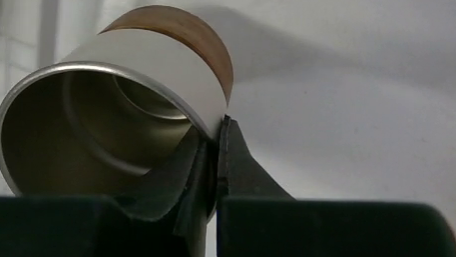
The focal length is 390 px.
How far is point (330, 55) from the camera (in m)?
0.211
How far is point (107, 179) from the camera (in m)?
0.165
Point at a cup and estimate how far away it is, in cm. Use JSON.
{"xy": [97, 117], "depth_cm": 17.3}
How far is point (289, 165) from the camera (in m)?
0.244
